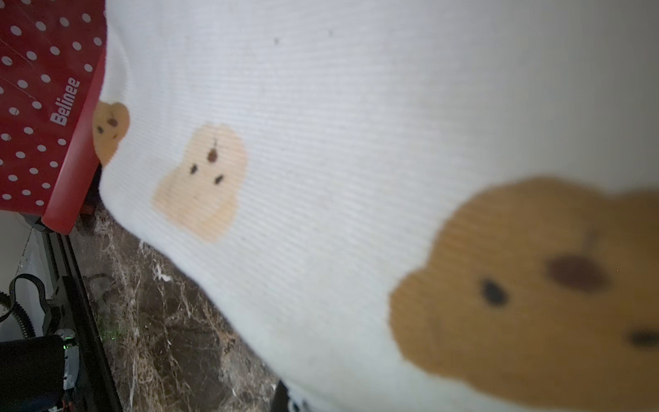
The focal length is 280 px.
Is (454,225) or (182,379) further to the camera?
(182,379)

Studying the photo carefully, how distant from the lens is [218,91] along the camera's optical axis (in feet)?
0.271

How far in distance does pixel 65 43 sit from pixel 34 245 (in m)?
0.324

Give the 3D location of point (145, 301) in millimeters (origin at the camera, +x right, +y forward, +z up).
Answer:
(-157, 217, -75)

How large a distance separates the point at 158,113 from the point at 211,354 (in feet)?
0.460

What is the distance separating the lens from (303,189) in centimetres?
6.5

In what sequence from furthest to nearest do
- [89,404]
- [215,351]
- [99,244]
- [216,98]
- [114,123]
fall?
1. [99,244]
2. [89,404]
3. [215,351]
4. [114,123]
5. [216,98]

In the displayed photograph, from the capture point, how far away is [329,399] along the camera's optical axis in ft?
0.227

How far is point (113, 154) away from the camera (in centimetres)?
12.7

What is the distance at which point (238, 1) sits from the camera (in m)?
0.073

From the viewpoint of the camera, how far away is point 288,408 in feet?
0.219

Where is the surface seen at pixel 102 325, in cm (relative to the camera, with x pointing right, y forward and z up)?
(-22.5, 24.8, -11.1)

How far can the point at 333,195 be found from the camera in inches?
2.42

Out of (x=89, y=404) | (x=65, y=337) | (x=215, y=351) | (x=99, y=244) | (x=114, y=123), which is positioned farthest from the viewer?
(x=99, y=244)

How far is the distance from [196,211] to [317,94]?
0.170 ft

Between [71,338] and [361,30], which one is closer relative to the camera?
[361,30]

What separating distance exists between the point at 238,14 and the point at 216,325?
16.4 centimetres

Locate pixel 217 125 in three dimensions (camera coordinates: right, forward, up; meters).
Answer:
(-0.035, 0.083, 0.023)

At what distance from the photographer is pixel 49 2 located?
0.699 feet

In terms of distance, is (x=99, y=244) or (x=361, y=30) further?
(x=99, y=244)

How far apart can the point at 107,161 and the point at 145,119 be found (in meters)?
0.037

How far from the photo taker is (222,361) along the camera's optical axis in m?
0.165

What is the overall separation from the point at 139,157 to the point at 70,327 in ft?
0.895
